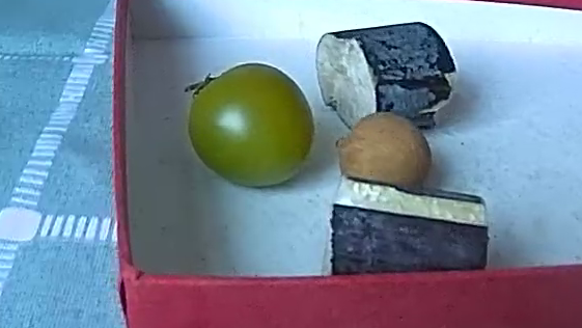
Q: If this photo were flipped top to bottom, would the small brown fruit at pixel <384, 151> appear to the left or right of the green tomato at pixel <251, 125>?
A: Right
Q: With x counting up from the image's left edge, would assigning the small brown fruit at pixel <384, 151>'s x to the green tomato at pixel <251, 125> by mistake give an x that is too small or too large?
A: Too large
